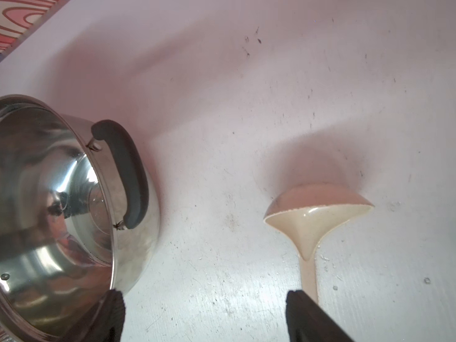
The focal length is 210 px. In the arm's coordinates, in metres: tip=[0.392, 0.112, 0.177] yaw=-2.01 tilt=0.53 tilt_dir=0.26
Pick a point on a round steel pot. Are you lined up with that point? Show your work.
Round steel pot: at (59, 206)
Spot straight below the gripper: (258, 220)
Error right in the picture ~ -0.332 m
Error up in the picture ~ -0.003 m
Picture right, in the arm's axes = (cos(yaw), sin(yaw)) = (cos(-2.01), sin(-2.01)) = (-0.425, -0.905)
Picture up, in the arm's axes = (-sin(yaw), cos(yaw)) = (0.905, -0.425)
Move = error right * picture right + error up * picture up = -0.332 * (-0.425, -0.905) + (-0.003) * (0.905, -0.425) = (0.138, 0.302) m
New position = tip + move = (0.392, 0.112) + (0.138, 0.302) = (0.530, 0.414) m
Distance to move = sqrt(0.138**2 + 0.302**2) = 0.332 m
Lined up (within 0.02 m)? 0.332 >= 0.02, so no
